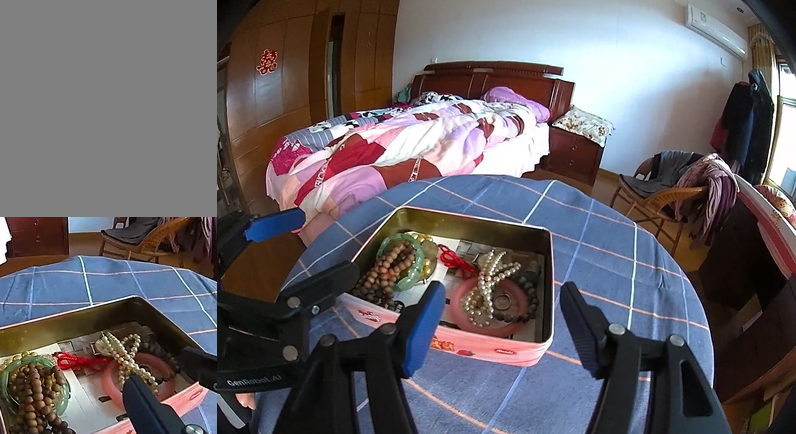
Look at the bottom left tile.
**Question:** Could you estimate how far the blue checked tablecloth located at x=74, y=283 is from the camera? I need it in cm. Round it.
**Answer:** From the viewpoint of this photo, the blue checked tablecloth located at x=74, y=283 is 41 cm away.

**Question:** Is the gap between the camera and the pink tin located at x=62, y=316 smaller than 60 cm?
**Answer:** yes

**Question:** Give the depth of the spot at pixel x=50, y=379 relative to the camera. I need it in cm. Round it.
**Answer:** The spot at pixel x=50, y=379 sits 21 cm from the camera.

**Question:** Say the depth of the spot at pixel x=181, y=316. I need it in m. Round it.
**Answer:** In this image, the depth of the spot at pixel x=181, y=316 is roughly 0.37 m.

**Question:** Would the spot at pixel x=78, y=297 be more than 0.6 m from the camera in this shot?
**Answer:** no

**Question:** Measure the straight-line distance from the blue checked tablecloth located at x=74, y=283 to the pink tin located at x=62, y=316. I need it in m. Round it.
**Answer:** The real-world distance between the blue checked tablecloth located at x=74, y=283 and the pink tin located at x=62, y=316 is approximately 0.15 m.

